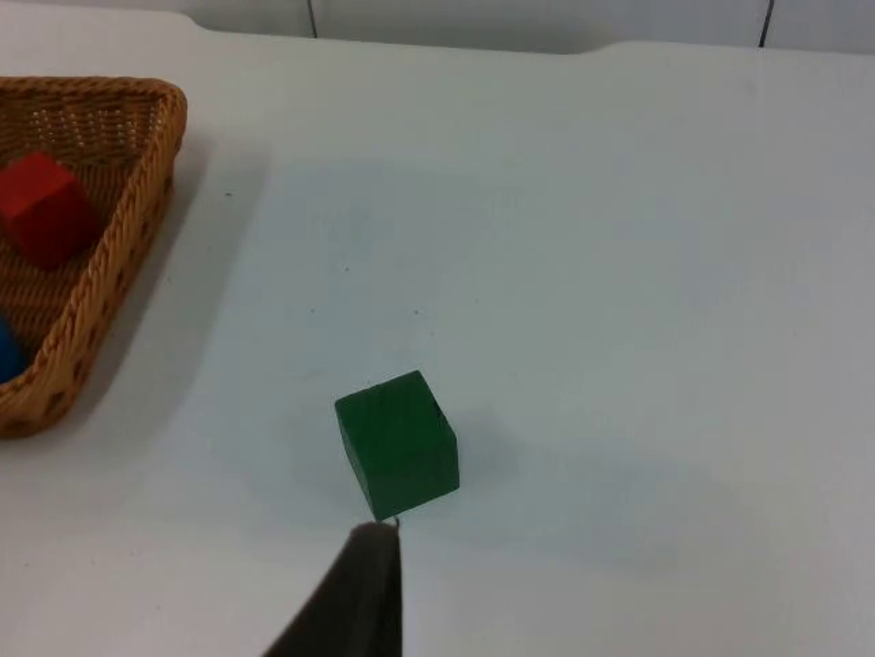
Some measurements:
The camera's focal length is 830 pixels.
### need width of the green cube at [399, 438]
5.1 cm.

